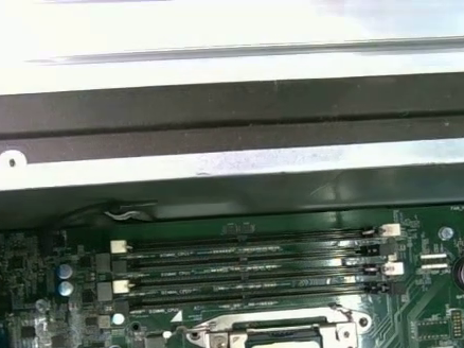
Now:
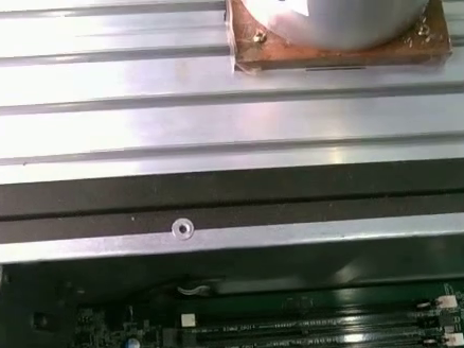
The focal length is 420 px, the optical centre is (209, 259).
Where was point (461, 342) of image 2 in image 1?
[400, 271]
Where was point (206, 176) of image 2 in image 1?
[36, 99]
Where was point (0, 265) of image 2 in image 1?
out of view
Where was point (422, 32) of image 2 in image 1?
out of view
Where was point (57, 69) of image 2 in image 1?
out of view
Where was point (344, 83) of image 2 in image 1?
out of view
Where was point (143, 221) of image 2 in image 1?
out of view
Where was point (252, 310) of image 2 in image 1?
[190, 235]
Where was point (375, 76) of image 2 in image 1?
out of view
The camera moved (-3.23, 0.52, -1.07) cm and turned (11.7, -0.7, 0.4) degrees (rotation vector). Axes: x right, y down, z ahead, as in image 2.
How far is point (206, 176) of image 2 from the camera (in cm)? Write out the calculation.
Match in image 1: (36, 99)
Lens distortion: small
Without the rotation = (36, 99) rotated by (-11.7, 0.7, -0.4) degrees = (50, 193)
Shift in x = 50 - 206 = -156 px
Pixels from centre = 50 - 209 = -159 px
Depth = (focal length * move right - pixels from centre * move ahead) / shift = (420 * (-3.23) - (-159) * (-1.07)) / (-156) = (-1356.6 - 170.13) / (-156) = -1526.73 / (-156) = 9.8 cm
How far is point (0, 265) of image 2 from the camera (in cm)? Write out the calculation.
Match in image 1: out of view, so can't triangulate
Estimated depth: about 9.4 cm
